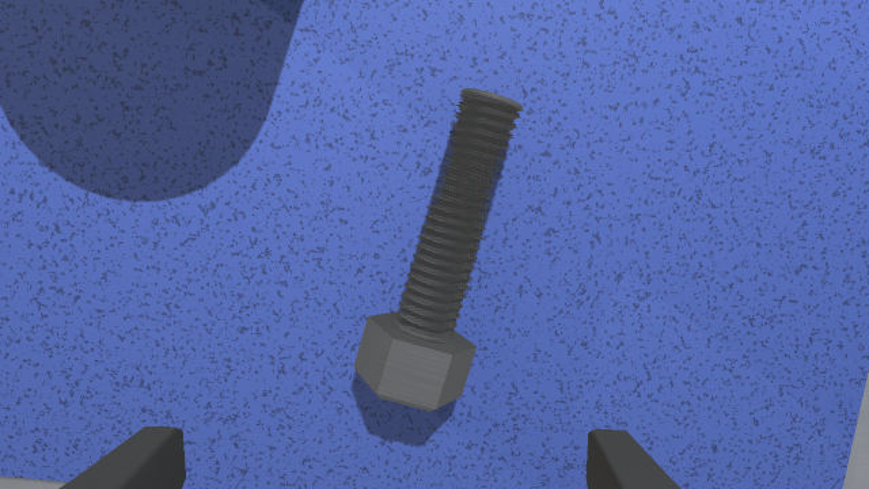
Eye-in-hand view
Report the distance the spot at 8,283 lies ahead of the fingertips along the gripper's heading. Give it in m. A rough figure will do. Leave out the unit. 0.09
Where's the bolt relative to you, gripper frame, all three ways in m? A rough figure will do. Leave out the unit. Use signs: + is right and up and forward. +0.00, +0.00, +0.07
Is the spot at 170,189 on the gripper's line, within 0.04 meters? No.
how far is the spot at 8,283 off the gripper line vertically in the hand cam
Give it in m. A rough figure will do. Leave out the unit. Positive means up. +0.01
Give the sideways, vertical and forward/back distances from the fingertips to the spot at 439,71. Give it in m. A rough figure will do. Leave out the unit. Count right and up and forward as positive. +0.01, +0.08, +0.10
